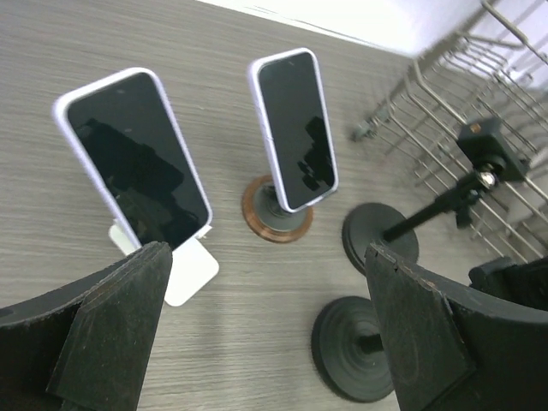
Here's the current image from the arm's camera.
- Is the white stand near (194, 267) right of the gripper or left of it?
- Left.
- Gripper pointing at the phone near (286, 87) with under 2 centimeters of offset from its axis? Write 1 for yes and 0 for no.
- 0
- how far ahead of the gripper tips is the phone near (286, 87) along its axis
Answer in cm.
- ~20.0 centimeters.
